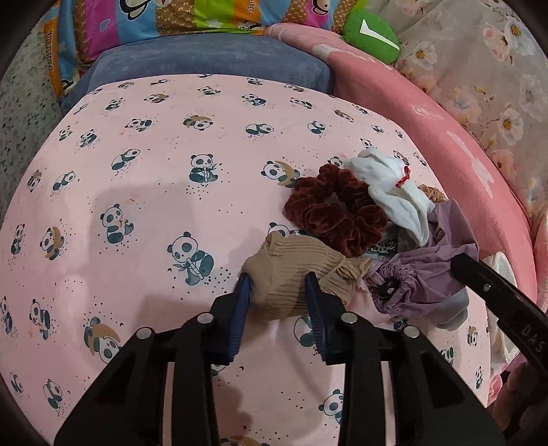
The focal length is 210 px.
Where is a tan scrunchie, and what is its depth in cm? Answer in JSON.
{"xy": [282, 262], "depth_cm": 12.0}
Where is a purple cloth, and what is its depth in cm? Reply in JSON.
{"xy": [427, 282], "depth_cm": 11.6}
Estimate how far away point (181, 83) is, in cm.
24.9
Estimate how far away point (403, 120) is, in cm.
42.1
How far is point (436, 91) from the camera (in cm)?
71.2
